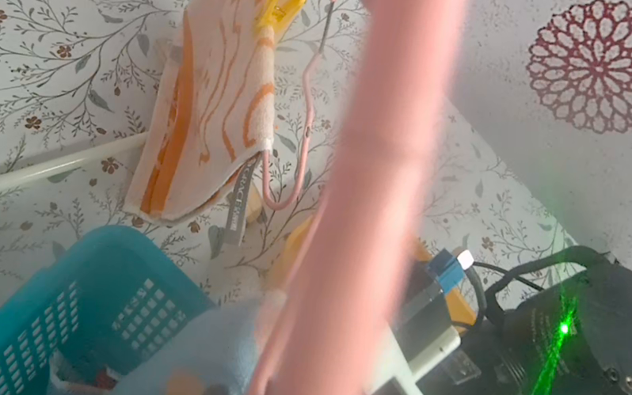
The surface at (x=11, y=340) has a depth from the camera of 33.5 cm.
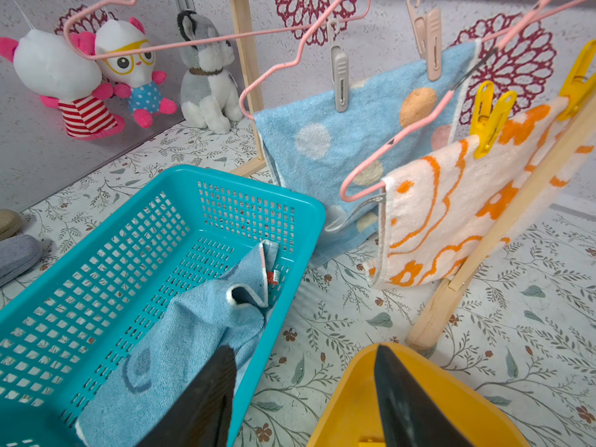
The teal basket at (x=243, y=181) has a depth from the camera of 36.4 cm.
